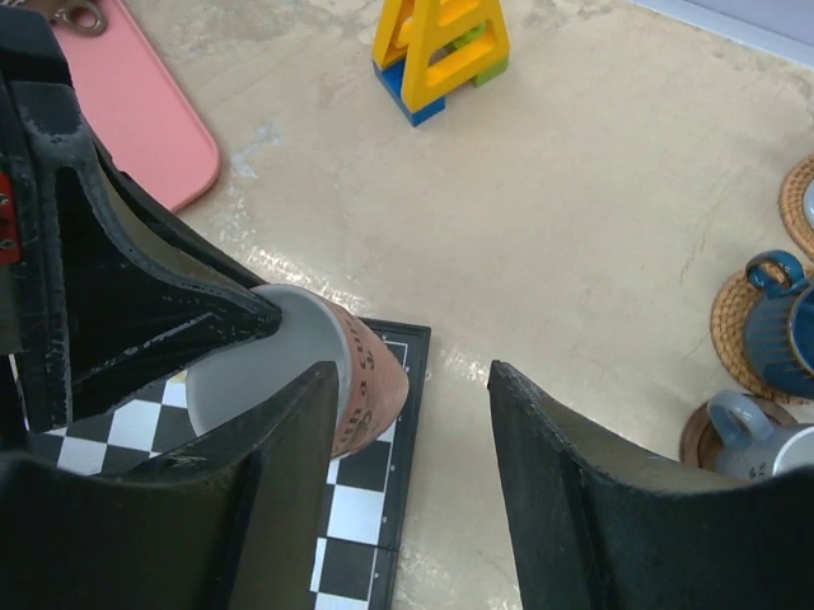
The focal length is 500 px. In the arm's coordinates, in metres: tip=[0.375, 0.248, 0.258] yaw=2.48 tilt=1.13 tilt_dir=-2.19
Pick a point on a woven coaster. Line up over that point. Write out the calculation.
Woven coaster: at (790, 202)
Where the gripper would land: (443, 413)
Error right in the image: about 0.272 m
Error up in the image: about 0.157 m
Image right, in the arm's axes = (cos(yaw), sin(yaw)) = (cos(2.48), sin(2.48)) = (-0.789, 0.614)
Image up, in the arm's axes = (-sin(yaw), cos(yaw)) = (-0.614, -0.789)
Move = error right * image right + error up * image up = 0.272 * (-0.789, 0.614) + 0.157 * (-0.614, -0.789) = (-0.311, 0.043) m
New position = tip + move = (0.375, 0.248) + (-0.311, 0.043) = (0.064, 0.291) m
Distance to move = sqrt((-0.311)^2 + 0.043^2) = 0.314 m
Lined up already (within 0.02 m)? 0.314 >= 0.02, so no
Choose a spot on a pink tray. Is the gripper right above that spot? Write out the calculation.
Pink tray: at (157, 139)
Where the gripper would land: (443, 413)
Error right in the image: about -0.248 m
Error up in the image: about 0.238 m
Image right, in the arm's axes = (cos(yaw), sin(yaw)) = (cos(2.48), sin(2.48)) = (-0.789, 0.614)
Image up, in the arm's axes = (-sin(yaw), cos(yaw)) = (-0.614, -0.789)
Move = error right * image right + error up * image up = -0.248 * (-0.789, 0.614) + 0.238 * (-0.614, -0.789) = (0.050, -0.340) m
New position = tip + move = (0.375, 0.248) + (0.050, -0.340) = (0.425, -0.092) m
Distance to move = sqrt(0.050^2 + (-0.340)^2) = 0.344 m
Lined up (within 0.02 m)? 0.344 >= 0.02, so no
